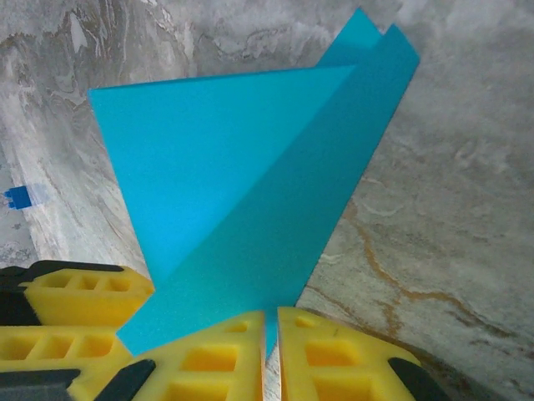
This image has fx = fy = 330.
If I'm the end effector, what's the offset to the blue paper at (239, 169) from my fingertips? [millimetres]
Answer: left: 8 mm, up: 43 mm and forward: 10 mm
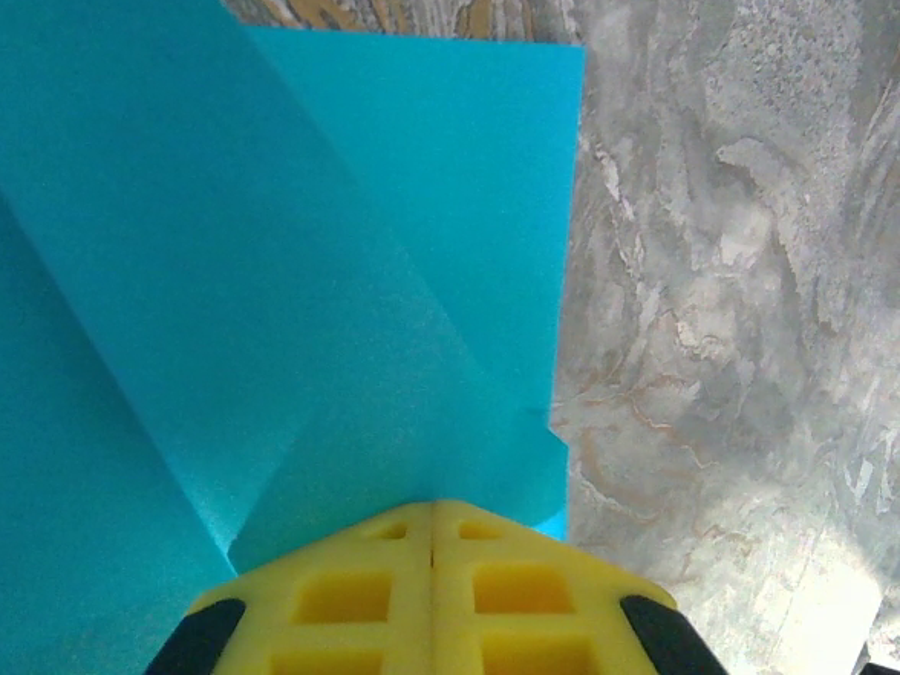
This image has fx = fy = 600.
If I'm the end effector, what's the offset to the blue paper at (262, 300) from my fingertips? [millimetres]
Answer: left: 18 mm, up: 45 mm and back: 10 mm
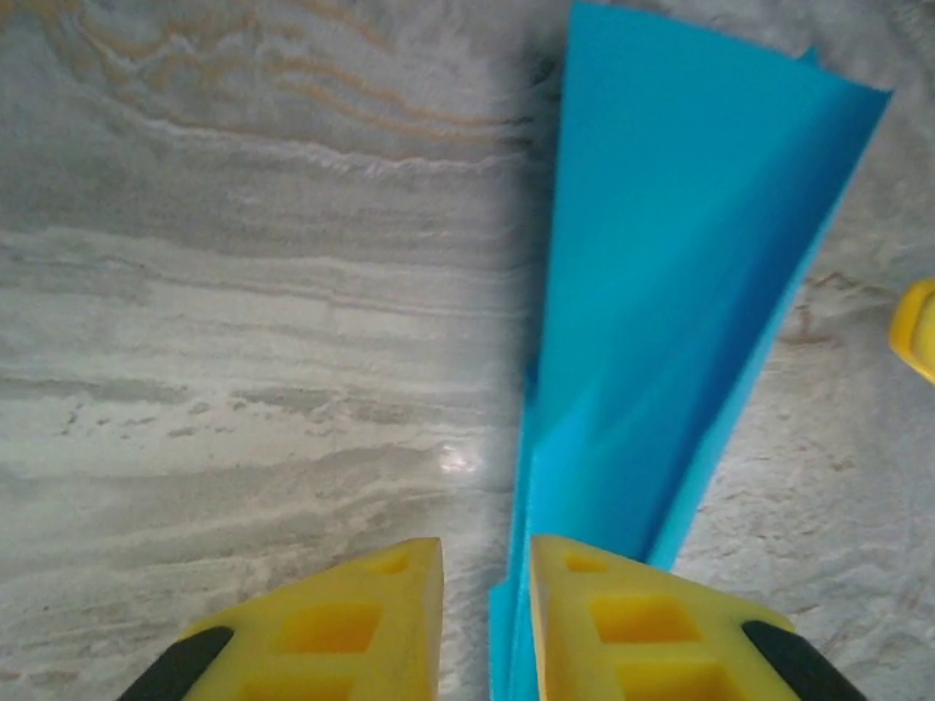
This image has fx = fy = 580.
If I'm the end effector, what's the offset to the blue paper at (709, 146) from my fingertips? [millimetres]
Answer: right: 42 mm, up: 60 mm and forward: 45 mm
